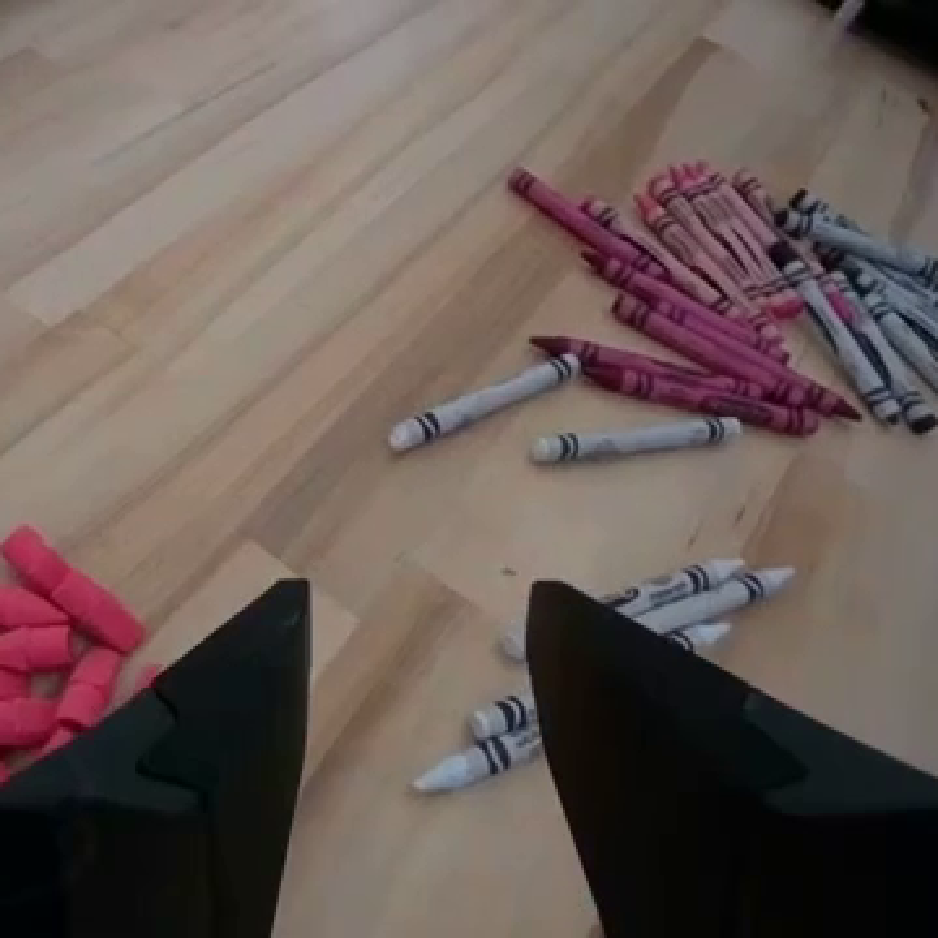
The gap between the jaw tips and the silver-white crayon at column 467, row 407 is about 18.1 centimetres.
